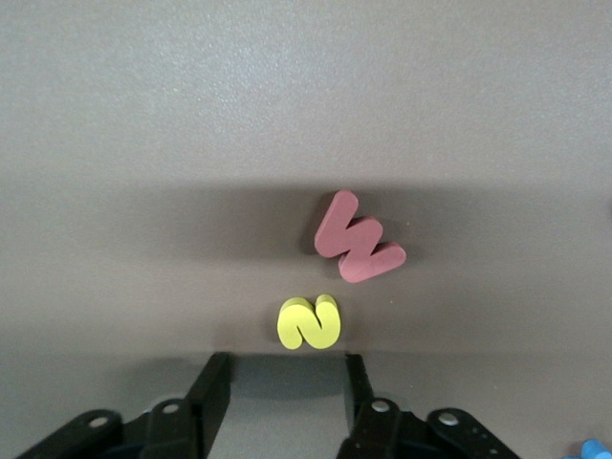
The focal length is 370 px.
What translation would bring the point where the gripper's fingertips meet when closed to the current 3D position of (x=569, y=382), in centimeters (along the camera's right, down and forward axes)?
(12.8, 0.5, 0.2)

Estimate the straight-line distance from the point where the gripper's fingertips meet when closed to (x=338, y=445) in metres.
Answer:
0.043

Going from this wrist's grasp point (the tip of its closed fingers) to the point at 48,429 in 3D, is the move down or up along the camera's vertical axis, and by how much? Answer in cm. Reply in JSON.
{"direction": "down", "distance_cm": 2.4}

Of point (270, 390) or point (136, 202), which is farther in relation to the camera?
point (270, 390)

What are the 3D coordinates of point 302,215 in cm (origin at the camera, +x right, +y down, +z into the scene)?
(-0.2, -0.7, 14.4)

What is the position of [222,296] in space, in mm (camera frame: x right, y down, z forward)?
(-35, 26, 150)

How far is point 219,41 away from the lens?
0.420 ft

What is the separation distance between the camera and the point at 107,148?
13.5 centimetres

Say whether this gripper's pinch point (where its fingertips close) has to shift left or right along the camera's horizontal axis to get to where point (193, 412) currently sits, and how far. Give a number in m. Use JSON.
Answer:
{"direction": "left", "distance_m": 0.027}

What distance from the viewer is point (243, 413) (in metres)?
0.163

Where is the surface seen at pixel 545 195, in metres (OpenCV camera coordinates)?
(0.094, -0.015, 0.146)

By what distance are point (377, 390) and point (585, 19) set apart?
0.164 metres

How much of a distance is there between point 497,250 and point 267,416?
0.122m

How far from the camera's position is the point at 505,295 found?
0.508 ft

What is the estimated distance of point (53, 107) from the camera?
0.429 ft

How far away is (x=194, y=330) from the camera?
0.502ft

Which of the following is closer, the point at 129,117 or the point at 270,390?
the point at 129,117

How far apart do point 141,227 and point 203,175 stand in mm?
32

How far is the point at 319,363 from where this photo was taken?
159 millimetres

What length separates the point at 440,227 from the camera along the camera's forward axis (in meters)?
0.147

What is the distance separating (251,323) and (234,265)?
0.026m

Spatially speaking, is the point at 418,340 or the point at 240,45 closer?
the point at 240,45

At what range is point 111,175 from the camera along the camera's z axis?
0.137 meters

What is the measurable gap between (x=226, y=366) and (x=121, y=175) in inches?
3.40

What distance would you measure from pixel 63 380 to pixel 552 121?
0.223 meters
